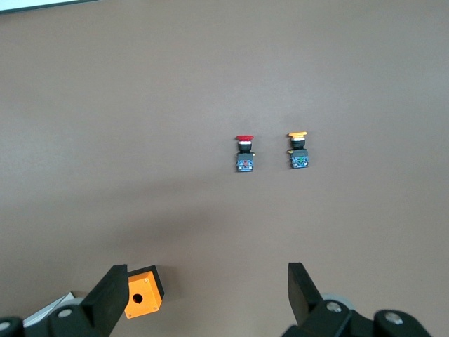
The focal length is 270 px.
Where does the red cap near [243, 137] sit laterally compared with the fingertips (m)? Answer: right by 0.053 m
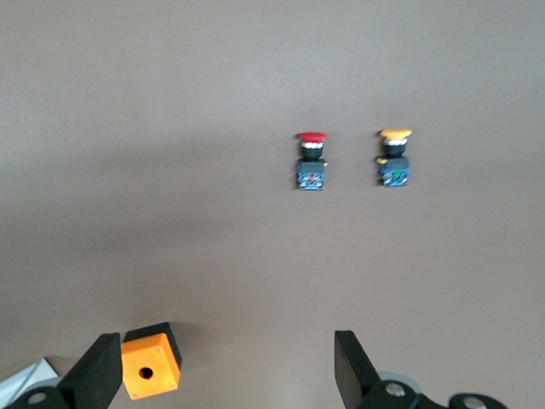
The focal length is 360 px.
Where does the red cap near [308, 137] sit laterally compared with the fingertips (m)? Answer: right by 0.091 m
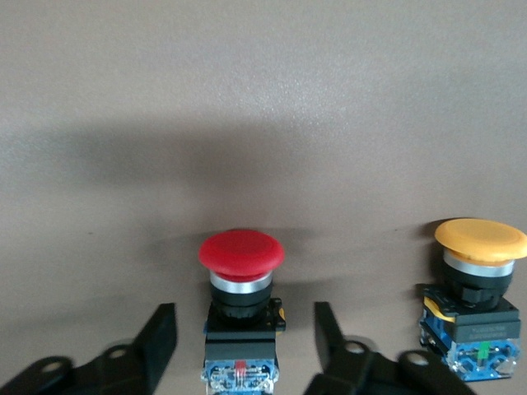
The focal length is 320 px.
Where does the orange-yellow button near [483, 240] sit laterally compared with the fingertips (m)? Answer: right by 0.111 m
